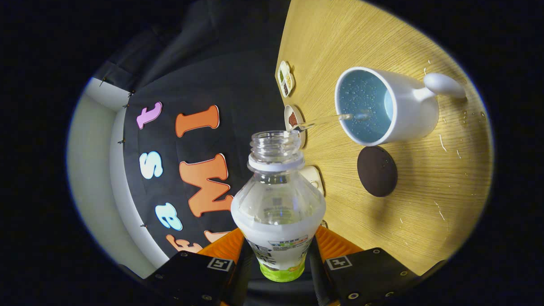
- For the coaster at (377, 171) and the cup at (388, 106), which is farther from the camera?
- the coaster
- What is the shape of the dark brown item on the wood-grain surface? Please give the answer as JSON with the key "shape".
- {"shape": "oval"}
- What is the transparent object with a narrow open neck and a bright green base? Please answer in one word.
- Bottle
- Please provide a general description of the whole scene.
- A gripper with black and orange parts holds a clear container upright beneath a tilted white mug with a blue interior, with a thin stream of liquid between them. A light wood-grain surface bearing a dark brown, rounded object lies to the right, while colourful letters appear against a black background to the left.
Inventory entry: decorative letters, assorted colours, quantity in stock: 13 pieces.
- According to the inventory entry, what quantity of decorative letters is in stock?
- The quantity in stock is 13 pieces.
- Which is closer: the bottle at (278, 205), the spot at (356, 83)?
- the bottle at (278, 205)
